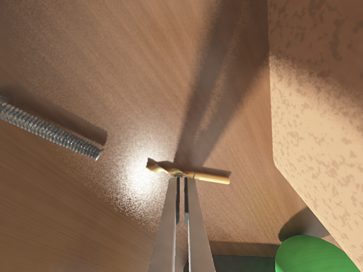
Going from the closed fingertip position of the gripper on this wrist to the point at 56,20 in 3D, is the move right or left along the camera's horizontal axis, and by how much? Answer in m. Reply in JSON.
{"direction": "left", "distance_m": 0.048}

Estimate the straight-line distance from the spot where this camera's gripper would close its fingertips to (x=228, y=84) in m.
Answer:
0.065

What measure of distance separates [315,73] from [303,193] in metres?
0.058

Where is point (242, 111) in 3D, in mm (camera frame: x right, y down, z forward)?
(32, -13, 80)

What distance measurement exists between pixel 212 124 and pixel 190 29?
45 mm

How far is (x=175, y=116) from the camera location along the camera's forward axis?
0.080m

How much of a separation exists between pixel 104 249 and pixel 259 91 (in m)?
0.199

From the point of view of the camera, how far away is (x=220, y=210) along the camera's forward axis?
125 millimetres

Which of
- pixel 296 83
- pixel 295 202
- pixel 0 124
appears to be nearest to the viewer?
pixel 296 83

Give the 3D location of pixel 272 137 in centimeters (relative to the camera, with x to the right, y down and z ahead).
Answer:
(5.3, 0.1, 8.8)

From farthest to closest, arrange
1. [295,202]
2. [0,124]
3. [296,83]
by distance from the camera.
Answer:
1. [295,202]
2. [0,124]
3. [296,83]

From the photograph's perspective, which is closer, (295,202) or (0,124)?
(0,124)

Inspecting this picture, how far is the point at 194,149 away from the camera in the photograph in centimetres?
9.2

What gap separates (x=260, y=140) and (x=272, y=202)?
6.5cm

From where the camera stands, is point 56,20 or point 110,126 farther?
point 110,126

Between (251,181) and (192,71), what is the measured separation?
0.283 feet

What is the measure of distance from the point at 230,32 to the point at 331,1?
32 millimetres

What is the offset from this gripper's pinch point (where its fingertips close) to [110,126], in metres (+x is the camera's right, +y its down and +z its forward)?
(-0.039, -0.036, -0.018)

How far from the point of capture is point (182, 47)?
2.51 inches

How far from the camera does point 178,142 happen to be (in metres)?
0.089

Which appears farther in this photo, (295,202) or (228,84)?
(295,202)

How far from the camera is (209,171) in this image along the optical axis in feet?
0.333

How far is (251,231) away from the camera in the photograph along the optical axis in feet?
0.473

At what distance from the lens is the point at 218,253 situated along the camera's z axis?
16.8 centimetres

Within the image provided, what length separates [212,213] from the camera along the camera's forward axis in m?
0.128

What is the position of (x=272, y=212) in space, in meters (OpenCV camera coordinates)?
(0.077, 0.065, 0.129)

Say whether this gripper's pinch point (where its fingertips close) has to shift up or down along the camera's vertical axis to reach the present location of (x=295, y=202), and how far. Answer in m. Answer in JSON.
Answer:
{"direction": "down", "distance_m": 0.023}
